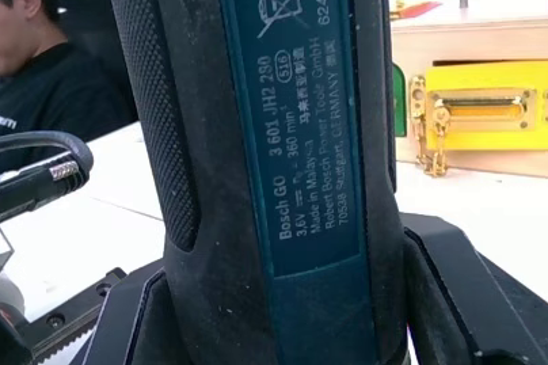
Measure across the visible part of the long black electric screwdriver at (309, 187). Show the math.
True span: about 3.2 cm
Edges: (158, 197), (393, 183)
Span in pixels = sqrt((393 - 158)^2 + (197 - 183)^2) = 235 px
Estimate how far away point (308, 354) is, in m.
0.076
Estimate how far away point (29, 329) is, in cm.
16.6
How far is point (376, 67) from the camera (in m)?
0.067
